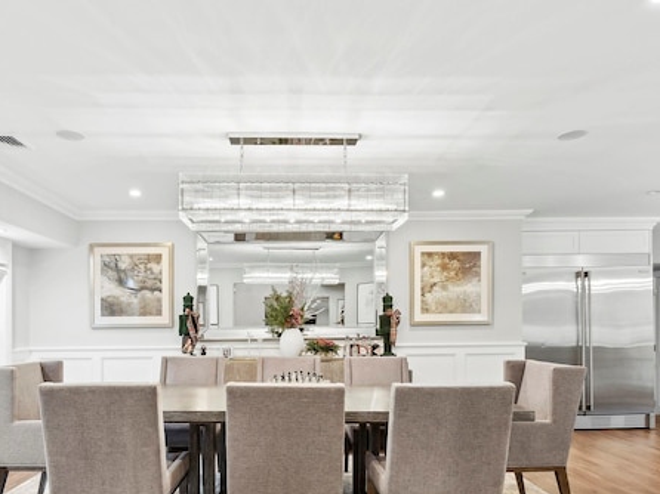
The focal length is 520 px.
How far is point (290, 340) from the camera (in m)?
4.04
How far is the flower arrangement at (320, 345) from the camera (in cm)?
493.6
